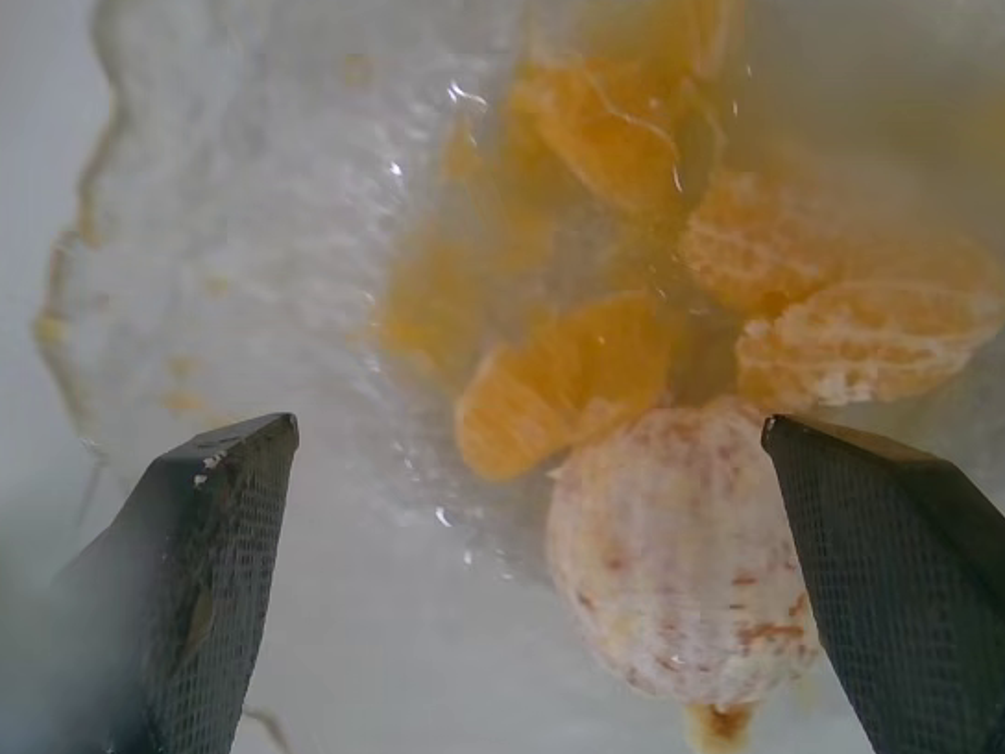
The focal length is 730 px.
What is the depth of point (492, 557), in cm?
17.0
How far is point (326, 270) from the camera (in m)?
0.156
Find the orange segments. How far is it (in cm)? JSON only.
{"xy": [649, 305], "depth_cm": 13.3}
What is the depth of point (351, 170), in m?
0.145
